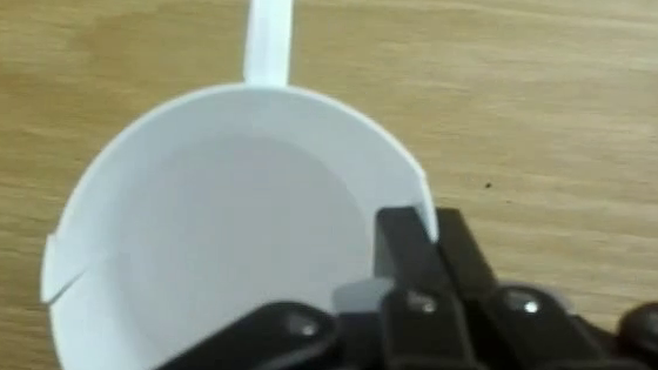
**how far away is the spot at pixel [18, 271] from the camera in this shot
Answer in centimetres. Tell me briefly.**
Close to 29.1 cm.

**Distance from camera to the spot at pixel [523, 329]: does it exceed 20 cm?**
no

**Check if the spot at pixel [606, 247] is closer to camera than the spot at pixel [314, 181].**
no

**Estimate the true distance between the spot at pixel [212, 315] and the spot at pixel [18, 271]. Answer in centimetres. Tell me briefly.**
I get 13.3 cm.

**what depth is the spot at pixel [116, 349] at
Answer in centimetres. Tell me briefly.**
About 18.2 cm from the camera.

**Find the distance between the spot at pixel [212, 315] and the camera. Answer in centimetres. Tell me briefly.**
Somewhere near 18.7 cm.

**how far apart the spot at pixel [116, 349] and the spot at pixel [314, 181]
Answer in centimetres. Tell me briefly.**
It comes to 5.5 cm.

